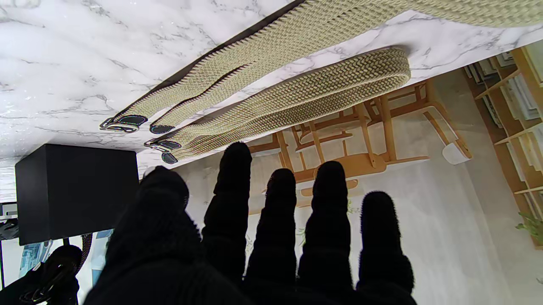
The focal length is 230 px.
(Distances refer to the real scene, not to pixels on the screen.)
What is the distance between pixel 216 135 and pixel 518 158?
638mm

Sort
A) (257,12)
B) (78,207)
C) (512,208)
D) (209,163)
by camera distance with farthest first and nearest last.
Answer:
(209,163), (512,208), (78,207), (257,12)

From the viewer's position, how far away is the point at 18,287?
0.37 meters

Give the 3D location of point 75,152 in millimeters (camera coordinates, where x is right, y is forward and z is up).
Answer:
(-308, 371, 16)

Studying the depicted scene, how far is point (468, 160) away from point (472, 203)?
9.6 cm

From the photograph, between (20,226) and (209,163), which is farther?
(209,163)

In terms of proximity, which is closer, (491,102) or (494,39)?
(494,39)

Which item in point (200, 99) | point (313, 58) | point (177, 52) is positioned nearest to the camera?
point (177, 52)

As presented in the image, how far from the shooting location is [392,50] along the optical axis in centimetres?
26.1

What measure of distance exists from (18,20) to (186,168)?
690 mm

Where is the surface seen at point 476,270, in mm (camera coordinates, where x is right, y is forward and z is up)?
(435, 472, -225)

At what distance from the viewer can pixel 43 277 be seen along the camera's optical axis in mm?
383

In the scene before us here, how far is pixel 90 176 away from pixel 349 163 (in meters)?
0.55

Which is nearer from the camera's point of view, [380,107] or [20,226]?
[20,226]

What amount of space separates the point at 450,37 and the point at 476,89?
39.0 centimetres

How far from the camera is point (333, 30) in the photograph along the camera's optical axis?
20.4 centimetres

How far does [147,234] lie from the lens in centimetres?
6.0

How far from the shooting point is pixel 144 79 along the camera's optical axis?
0.24 meters

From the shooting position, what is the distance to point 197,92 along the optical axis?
0.26m

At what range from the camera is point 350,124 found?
2.018ft

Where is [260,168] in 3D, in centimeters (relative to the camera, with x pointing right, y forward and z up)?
(-1.7, 69.0, -1.9)

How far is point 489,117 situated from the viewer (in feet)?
1.70

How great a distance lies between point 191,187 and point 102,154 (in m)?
0.40
